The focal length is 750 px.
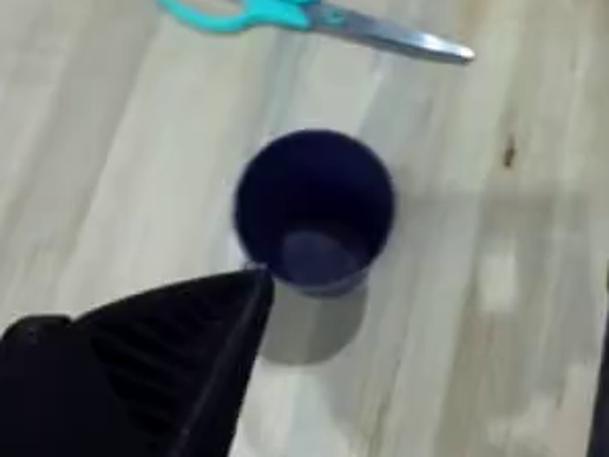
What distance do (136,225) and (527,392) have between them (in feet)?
0.808

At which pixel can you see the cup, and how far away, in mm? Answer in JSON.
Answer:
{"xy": [311, 211], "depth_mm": 440}

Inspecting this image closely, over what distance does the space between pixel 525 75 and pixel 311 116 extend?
140mm

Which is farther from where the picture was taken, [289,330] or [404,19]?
[404,19]

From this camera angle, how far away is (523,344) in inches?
16.80

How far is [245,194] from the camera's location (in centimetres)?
36.4

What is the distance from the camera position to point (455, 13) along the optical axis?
1.581ft

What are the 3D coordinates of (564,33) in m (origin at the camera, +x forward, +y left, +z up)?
(0.473, -0.171, 0.129)

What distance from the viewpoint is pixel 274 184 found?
38.9 cm

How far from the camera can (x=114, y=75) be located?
1.592 ft

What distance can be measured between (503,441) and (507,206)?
0.138 metres

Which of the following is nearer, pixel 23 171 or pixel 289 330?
pixel 289 330

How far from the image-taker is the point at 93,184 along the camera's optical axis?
1.537 feet

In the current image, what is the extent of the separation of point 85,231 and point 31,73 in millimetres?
107

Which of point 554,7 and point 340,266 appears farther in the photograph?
point 554,7

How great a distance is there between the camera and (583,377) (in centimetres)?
41.9

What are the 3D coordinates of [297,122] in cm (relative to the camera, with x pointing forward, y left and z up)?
(47.0, 0.4, 6.6)

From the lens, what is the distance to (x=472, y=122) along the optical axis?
46.3cm
